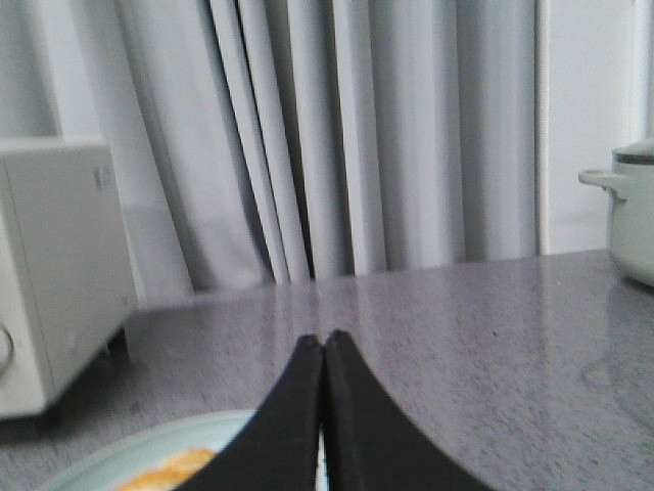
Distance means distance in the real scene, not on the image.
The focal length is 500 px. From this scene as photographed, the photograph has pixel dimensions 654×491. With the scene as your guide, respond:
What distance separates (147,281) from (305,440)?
0.645 m

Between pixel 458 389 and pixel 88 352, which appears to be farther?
pixel 88 352

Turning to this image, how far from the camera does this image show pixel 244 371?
434 mm

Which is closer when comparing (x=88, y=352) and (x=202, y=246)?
(x=88, y=352)

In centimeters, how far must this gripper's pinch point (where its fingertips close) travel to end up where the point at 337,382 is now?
2.8

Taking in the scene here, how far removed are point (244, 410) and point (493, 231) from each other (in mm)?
481

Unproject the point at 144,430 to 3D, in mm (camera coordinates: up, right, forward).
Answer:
(-140, -133, 361)

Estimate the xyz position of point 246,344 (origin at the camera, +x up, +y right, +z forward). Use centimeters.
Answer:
(-10.7, -8.3, 49.2)

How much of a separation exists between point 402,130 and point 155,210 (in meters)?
0.352

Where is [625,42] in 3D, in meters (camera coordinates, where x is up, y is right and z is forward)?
(0.257, 0.395, 0.676)

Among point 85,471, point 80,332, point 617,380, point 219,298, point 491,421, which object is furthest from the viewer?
point 219,298

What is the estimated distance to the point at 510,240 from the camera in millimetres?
706

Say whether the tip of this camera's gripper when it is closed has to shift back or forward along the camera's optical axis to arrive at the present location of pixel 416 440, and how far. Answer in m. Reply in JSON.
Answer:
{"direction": "back", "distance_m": 0.045}

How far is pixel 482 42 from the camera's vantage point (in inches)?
27.00

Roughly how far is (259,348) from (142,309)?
22.6cm

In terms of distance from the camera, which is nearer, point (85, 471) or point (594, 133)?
point (85, 471)

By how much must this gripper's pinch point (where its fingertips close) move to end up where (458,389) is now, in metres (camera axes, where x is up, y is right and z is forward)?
(-0.082, 0.093, 0.253)

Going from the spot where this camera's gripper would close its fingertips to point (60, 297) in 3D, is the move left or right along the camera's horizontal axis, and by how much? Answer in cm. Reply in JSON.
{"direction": "left", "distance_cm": 20.3}

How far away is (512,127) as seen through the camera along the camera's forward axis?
0.668 meters

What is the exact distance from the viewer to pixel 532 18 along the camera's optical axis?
67.0 cm

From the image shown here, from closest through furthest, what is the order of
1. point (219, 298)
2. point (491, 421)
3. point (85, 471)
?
1. point (85, 471)
2. point (491, 421)
3. point (219, 298)

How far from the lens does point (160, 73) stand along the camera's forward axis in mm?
679

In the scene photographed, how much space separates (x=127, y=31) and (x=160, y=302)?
35.6cm

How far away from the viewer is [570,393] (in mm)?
351

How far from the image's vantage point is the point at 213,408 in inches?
14.96

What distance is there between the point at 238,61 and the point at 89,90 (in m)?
0.189

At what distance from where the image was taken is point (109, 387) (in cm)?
43.2
